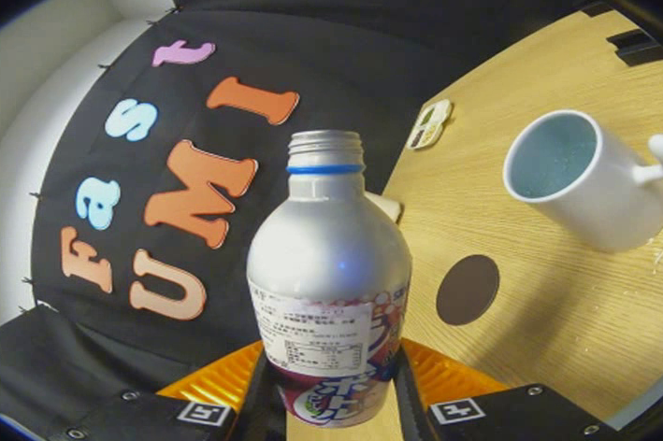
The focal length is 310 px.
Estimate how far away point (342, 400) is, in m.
0.107
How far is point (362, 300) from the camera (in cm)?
9.1
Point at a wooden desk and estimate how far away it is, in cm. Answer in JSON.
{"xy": [558, 317], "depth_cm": 13.9}
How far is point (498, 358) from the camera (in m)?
0.171
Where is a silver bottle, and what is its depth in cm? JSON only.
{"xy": [329, 270], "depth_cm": 9.0}
